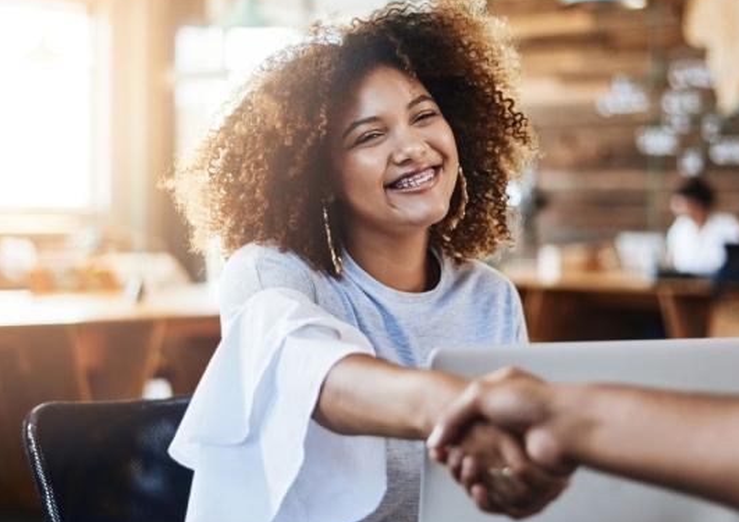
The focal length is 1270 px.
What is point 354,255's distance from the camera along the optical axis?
6.26 ft

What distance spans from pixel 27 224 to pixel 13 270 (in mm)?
3419

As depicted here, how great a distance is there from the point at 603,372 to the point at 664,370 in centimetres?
7

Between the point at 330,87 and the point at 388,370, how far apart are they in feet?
2.54

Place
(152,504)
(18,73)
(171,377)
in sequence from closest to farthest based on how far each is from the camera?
(152,504) < (171,377) < (18,73)

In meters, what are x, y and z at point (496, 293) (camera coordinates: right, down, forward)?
(0.20, 0.05, 1.99)

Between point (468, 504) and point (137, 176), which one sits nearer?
point (468, 504)

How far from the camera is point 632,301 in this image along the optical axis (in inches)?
274

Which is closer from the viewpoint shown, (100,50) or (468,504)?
(468,504)

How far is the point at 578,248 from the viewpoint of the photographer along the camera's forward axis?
315 inches

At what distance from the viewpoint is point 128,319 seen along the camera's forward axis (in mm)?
4710

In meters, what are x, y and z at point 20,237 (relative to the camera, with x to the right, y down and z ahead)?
(-2.57, -0.17, 9.36)

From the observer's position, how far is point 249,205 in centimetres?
191

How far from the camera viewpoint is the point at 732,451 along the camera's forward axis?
2.83 ft

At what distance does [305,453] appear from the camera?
1375 millimetres

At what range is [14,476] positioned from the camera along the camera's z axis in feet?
17.0

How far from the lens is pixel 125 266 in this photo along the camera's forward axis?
6.80 meters

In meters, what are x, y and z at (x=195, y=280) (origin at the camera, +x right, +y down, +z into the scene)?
(-1.34, 0.15, 9.80)

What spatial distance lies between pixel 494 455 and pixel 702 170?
7859mm

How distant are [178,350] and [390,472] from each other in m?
4.15

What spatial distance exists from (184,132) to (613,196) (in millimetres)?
3543

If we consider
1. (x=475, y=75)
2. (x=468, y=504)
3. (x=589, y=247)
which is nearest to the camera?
(x=468, y=504)

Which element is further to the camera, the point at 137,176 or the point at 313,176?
the point at 137,176
